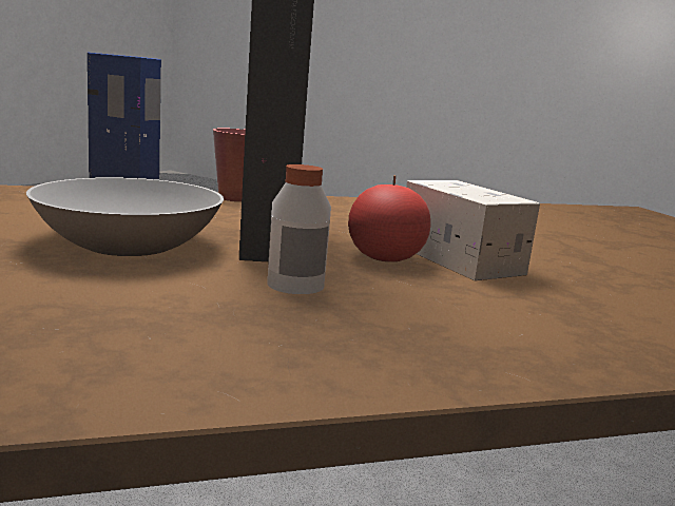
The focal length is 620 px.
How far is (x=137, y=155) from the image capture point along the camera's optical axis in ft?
2.562

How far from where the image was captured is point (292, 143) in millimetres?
563

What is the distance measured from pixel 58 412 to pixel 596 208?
38.83 inches

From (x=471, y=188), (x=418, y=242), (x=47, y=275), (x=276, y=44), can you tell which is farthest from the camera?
(x=471, y=188)

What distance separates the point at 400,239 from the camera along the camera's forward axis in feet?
1.943

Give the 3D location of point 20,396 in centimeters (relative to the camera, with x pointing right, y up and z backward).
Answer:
(-16.4, -7.4, -32.1)

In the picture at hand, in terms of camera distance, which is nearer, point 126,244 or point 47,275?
point 47,275

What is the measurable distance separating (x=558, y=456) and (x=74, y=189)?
1.352m

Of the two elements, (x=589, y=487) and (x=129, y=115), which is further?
(x=589, y=487)

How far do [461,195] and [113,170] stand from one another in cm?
45.9

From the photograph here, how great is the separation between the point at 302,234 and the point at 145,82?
1.274 feet

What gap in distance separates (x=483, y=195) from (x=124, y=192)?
0.377 m

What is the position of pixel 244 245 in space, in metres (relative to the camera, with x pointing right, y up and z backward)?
(-0.088, 0.007, -0.585)

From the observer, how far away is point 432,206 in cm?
64.0

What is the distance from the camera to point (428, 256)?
651 mm

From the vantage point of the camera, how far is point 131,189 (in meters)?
0.670

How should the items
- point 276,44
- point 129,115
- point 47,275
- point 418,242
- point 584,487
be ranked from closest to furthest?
point 47,275 → point 276,44 → point 418,242 → point 129,115 → point 584,487

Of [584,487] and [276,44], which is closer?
[276,44]

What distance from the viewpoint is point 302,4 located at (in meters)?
0.531

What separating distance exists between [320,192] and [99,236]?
0.632 ft

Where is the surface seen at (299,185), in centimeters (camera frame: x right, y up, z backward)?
(-3.1, 5.4, -49.7)

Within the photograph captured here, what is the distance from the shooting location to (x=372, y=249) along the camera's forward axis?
603mm

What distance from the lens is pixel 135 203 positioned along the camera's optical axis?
0.666m
